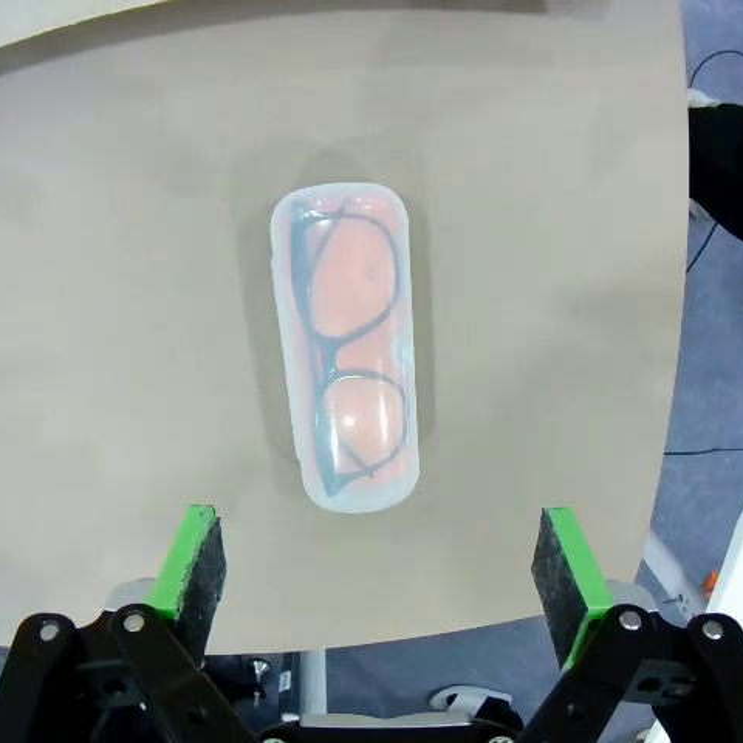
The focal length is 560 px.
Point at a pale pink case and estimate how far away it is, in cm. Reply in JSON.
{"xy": [352, 345], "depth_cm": 27.5}
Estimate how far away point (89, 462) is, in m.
0.287
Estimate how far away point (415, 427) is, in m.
0.298
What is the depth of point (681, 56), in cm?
23.6
